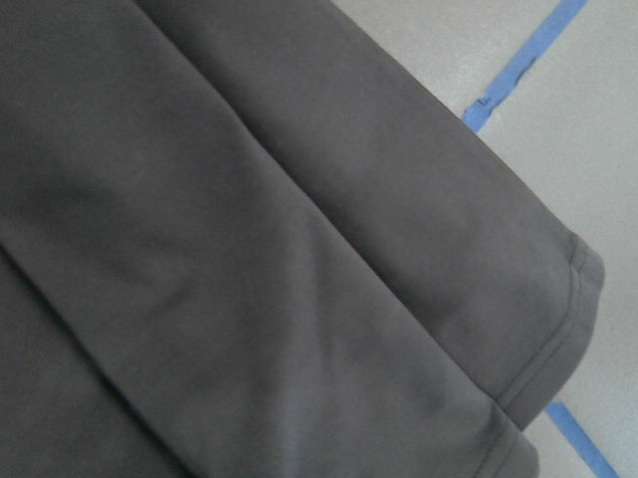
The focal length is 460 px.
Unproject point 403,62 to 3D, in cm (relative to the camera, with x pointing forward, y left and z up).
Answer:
(17.2, -3.1, 6.7)

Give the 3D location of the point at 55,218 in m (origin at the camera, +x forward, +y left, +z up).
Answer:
(0.125, 0.072, 0.006)

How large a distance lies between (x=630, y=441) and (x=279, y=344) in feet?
0.746

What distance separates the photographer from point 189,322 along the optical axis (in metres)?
0.141

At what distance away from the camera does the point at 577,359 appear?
0.663 feet

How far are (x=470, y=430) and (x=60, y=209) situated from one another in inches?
6.43

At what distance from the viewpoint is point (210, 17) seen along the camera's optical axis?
0.135 meters

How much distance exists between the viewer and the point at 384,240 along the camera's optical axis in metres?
0.166

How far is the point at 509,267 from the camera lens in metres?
0.191

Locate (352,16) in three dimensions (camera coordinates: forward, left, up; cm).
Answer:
(16.1, -1.1, 7.9)

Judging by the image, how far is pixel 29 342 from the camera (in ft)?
0.413

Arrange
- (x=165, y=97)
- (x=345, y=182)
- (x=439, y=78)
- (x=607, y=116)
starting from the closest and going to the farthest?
(x=165, y=97) < (x=345, y=182) < (x=439, y=78) < (x=607, y=116)

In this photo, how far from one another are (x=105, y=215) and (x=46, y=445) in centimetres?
6.7

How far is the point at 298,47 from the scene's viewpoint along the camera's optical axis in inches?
5.85

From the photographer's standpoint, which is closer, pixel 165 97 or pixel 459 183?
pixel 165 97

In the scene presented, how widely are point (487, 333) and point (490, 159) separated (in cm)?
7.0

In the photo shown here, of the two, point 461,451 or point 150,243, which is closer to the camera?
point 150,243

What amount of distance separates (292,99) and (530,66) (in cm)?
11.5

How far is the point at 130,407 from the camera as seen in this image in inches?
5.45

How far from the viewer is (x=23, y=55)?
0.386ft

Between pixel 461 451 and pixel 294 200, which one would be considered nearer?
pixel 294 200

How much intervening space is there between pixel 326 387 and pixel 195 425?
0.146 feet

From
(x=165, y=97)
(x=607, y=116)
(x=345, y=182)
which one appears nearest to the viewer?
(x=165, y=97)
